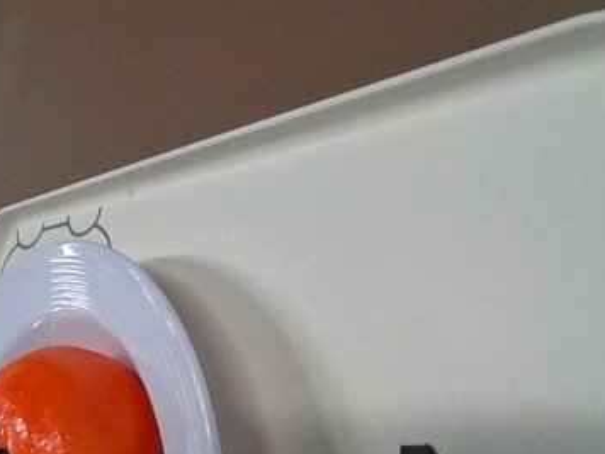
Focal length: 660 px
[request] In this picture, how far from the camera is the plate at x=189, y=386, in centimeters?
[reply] 20.9 centimeters
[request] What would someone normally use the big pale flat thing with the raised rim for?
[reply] Carrying or serving food
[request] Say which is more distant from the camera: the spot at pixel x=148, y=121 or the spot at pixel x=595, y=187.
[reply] The spot at pixel x=148, y=121
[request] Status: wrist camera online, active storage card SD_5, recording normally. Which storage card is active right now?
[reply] The active storage card is SD_5.
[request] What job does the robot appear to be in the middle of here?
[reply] Possibly handling an orange-red object
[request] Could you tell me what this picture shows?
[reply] A shiny orange-red rounded object sits in a white dish on a pale tray with a dark line drawing, and a brown surface lies behind it.
